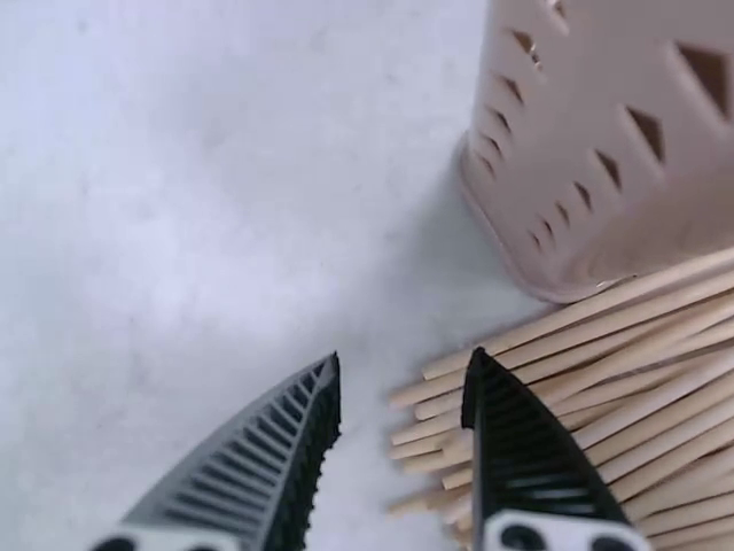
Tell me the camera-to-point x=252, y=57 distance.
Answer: The camera is separated from point x=252, y=57 by 19.3 cm.
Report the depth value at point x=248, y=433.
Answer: The distance between the lens and point x=248, y=433 is 10.4 cm.
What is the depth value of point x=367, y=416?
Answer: Seen from the camera, point x=367, y=416 lies at a depth of 17.5 cm.
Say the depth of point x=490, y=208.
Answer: Point x=490, y=208 is at a depth of 16.4 cm.
